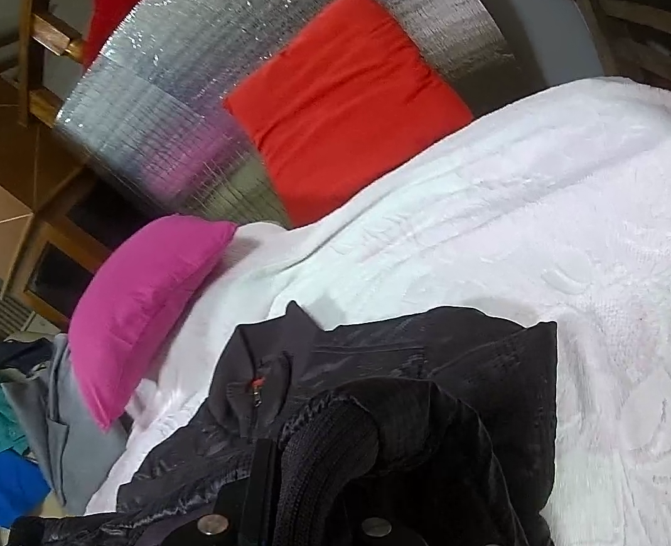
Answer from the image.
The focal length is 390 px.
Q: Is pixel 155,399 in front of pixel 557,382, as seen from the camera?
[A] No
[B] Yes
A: [A]
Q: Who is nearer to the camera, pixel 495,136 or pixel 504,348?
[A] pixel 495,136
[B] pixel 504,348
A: [B]
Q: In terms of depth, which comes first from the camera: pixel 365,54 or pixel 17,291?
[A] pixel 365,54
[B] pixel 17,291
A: [A]
